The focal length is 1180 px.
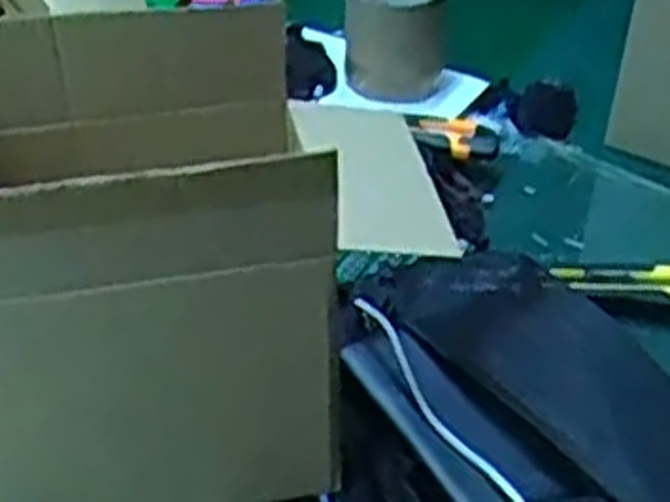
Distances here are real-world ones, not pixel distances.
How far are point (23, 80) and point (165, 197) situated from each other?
13.9 cm

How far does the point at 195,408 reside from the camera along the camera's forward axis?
556 mm

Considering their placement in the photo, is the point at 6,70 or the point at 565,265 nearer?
the point at 6,70

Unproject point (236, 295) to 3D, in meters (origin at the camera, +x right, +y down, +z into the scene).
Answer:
(-0.042, 0.019, 0.509)

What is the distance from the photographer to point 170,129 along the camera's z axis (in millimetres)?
580

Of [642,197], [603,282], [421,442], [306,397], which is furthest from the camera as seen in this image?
[642,197]

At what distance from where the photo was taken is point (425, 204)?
0.55 metres

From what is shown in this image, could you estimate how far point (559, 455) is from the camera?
61.7 centimetres

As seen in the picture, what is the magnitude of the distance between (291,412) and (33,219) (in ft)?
0.54

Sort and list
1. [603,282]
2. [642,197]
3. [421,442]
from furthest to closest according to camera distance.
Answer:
1. [642,197]
2. [603,282]
3. [421,442]

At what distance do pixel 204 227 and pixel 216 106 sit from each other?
0.412 feet

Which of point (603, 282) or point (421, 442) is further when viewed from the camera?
point (603, 282)

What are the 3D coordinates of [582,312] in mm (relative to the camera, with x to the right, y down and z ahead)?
(142, 35, 679)

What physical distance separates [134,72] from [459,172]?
0.36 m

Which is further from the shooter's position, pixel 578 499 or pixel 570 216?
pixel 570 216

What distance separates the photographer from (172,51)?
56.7 centimetres

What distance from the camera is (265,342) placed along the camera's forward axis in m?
0.53

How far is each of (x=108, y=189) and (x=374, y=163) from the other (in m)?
0.15

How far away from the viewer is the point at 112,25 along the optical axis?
0.55 meters

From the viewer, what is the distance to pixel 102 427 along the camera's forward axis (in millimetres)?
560

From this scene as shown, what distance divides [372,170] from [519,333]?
170 millimetres

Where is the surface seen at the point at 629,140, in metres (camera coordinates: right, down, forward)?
(0.349, -0.131, 1.391)

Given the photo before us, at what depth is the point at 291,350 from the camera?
534 millimetres
